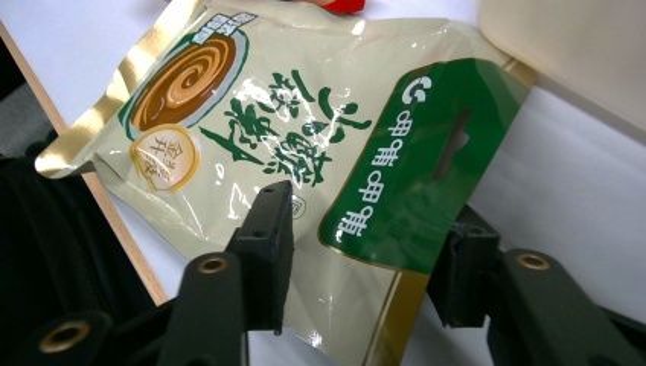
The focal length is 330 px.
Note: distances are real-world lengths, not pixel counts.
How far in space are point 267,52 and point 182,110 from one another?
0.044m

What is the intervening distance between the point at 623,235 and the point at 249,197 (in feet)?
0.384

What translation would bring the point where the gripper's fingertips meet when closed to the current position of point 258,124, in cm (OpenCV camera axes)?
(-3.4, -2.9, 1.7)

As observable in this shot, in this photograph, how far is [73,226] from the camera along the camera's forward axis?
21.3 cm

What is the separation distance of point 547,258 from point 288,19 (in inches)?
5.89

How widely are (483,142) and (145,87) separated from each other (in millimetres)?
139

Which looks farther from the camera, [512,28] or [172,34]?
[172,34]

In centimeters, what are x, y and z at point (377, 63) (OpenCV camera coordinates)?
(2.3, -5.0, 13.8)

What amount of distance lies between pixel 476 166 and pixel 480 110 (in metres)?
0.018

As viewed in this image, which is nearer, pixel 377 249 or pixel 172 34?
pixel 377 249

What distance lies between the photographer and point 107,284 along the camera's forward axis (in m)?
0.191

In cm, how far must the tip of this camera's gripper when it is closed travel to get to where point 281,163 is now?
3.0

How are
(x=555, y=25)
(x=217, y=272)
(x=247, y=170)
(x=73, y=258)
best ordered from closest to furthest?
(x=217, y=272)
(x=555, y=25)
(x=247, y=170)
(x=73, y=258)

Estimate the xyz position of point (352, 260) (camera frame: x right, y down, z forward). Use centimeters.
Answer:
(0.9, 2.2, 9.5)

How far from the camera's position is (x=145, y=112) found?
139 mm

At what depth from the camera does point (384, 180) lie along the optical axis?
100 mm

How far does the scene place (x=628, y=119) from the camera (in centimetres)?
9.5

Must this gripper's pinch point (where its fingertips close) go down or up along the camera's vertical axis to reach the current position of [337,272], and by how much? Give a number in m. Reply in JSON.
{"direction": "down", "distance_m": 0.020}

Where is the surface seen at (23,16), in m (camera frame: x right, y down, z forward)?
(-0.221, -0.123, 0.244)

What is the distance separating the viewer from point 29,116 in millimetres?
1254

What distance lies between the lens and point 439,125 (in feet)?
0.333

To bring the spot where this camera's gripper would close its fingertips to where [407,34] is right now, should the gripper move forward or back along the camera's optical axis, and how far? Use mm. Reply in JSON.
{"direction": "forward", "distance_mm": 29}

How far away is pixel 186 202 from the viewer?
0.124 metres

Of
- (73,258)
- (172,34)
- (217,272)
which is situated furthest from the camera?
(73,258)

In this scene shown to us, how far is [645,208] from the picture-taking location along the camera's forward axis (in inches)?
3.76

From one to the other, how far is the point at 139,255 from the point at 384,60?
0.134 metres

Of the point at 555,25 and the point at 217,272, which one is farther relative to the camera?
the point at 555,25
